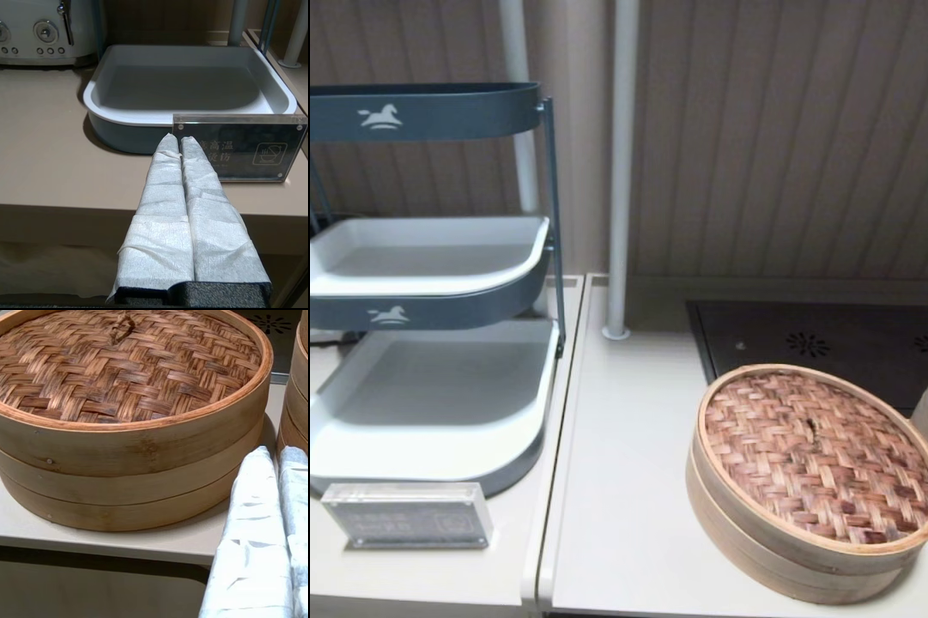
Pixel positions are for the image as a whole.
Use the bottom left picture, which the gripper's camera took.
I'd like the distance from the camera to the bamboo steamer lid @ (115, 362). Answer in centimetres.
about 35.8 cm
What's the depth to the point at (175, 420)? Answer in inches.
about 10.8 in
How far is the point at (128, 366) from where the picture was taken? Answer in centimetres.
about 35.2 cm
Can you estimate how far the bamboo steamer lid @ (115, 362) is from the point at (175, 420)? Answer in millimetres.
about 112 mm
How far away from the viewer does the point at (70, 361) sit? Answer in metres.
about 0.364 m
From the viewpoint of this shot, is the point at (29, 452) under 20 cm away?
no
